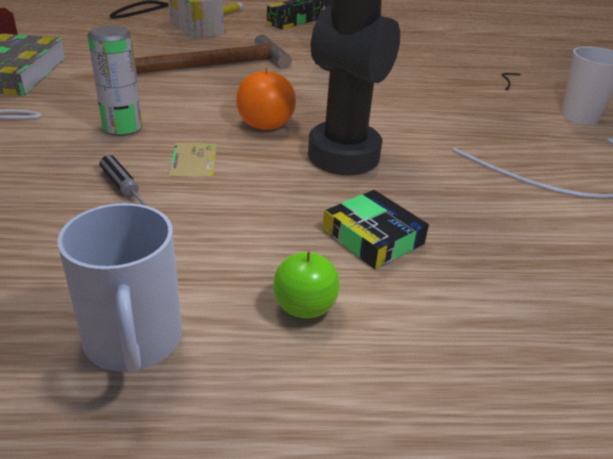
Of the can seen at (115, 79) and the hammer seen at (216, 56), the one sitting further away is the hammer.
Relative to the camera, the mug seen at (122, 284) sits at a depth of 41.5 centimetres.
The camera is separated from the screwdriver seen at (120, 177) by 66.5 centimetres.
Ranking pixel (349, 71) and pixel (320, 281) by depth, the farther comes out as pixel (349, 71).
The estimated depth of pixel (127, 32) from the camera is 72.8 centimetres.
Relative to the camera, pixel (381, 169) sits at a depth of 75.5 centimetres.
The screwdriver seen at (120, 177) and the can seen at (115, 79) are 15.2 centimetres apart.
